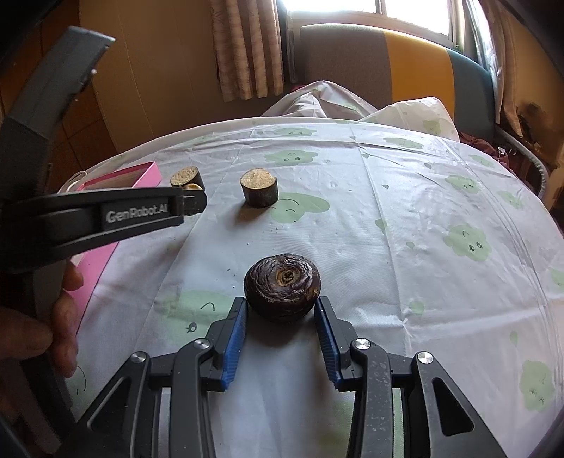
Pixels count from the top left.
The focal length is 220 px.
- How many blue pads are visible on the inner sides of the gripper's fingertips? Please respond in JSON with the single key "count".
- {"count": 2}
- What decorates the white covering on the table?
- It is printed with scattered pale green, blob-like shapes.
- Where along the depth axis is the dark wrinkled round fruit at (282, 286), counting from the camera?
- approximately 113 mm
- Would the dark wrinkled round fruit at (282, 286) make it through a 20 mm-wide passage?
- no
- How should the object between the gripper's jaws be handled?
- It should be gripped gently around its sides, as squeezing too hard might crush it.
